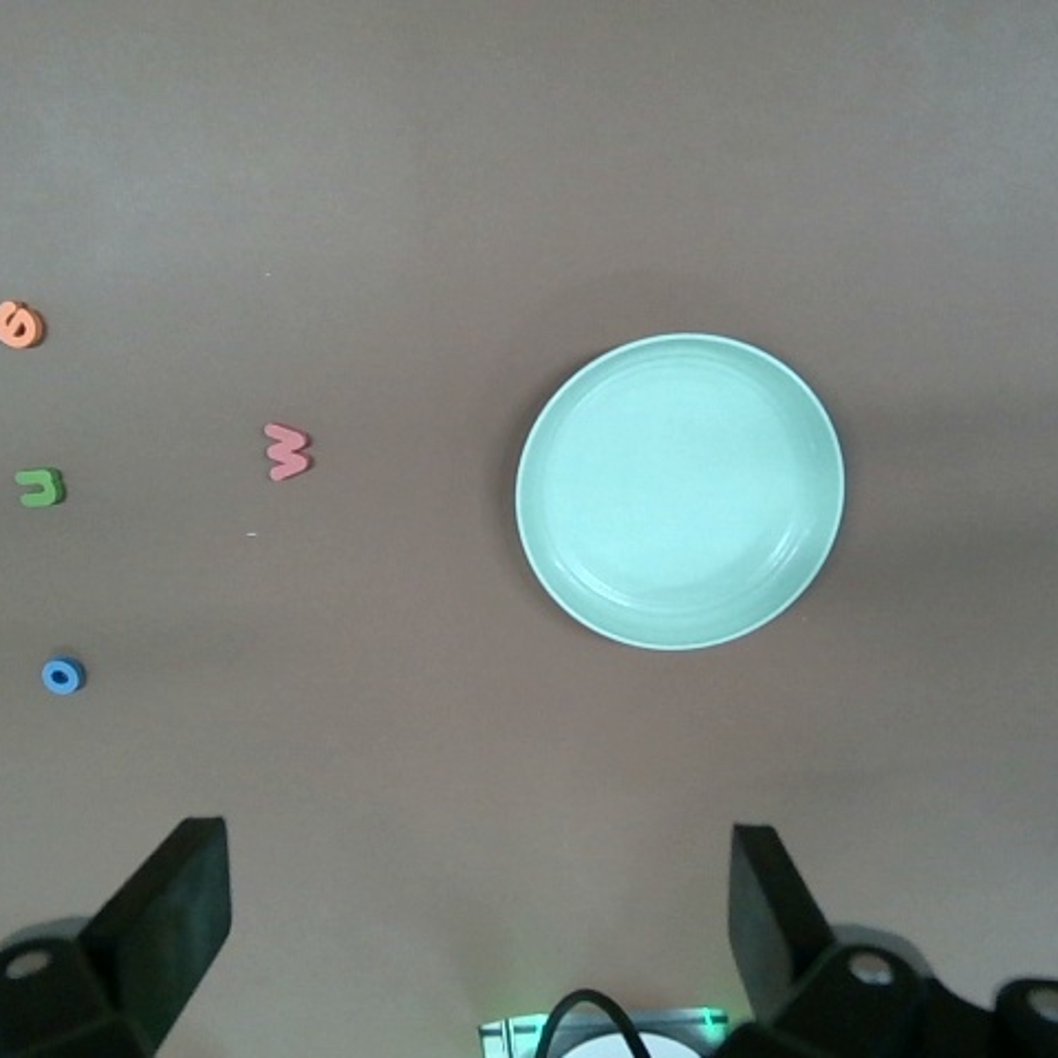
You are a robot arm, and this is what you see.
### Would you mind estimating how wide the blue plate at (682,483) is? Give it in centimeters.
19.7 cm.

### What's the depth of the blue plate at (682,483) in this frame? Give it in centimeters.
53.3 cm.

